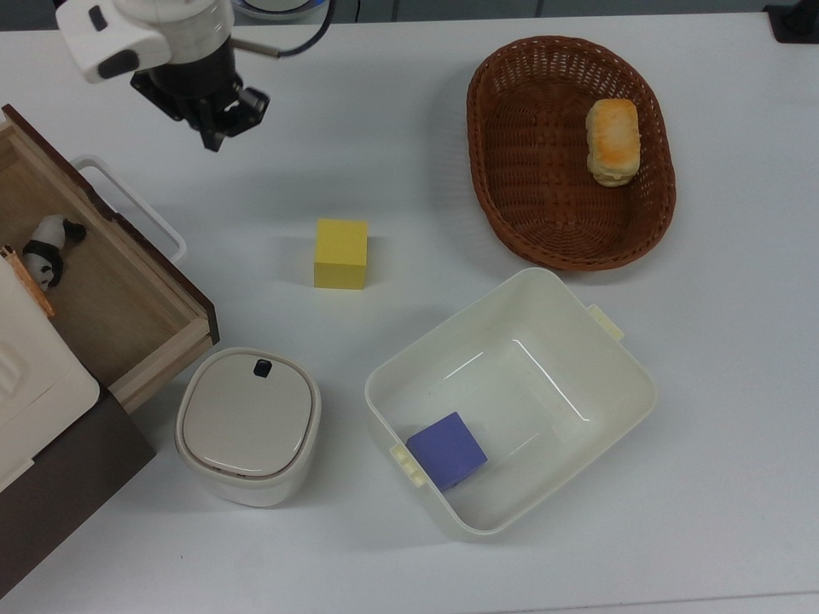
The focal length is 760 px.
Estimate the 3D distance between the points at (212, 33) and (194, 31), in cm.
1.7
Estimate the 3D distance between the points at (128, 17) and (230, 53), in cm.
10.7
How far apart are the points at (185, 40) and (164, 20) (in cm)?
2.6
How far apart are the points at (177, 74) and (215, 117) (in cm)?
10.1
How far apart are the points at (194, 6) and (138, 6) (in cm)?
3.8
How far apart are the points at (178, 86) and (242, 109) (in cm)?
7.7
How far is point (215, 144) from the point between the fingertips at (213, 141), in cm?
1.3
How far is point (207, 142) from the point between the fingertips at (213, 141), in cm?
1.5
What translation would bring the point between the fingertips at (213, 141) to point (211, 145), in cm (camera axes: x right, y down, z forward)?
0.0, 0.8, -1.5
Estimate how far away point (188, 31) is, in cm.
54.5
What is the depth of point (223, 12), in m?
0.561
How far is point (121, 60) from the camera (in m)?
0.558
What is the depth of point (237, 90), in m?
0.663
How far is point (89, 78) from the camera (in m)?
0.562
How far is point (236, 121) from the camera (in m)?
0.688
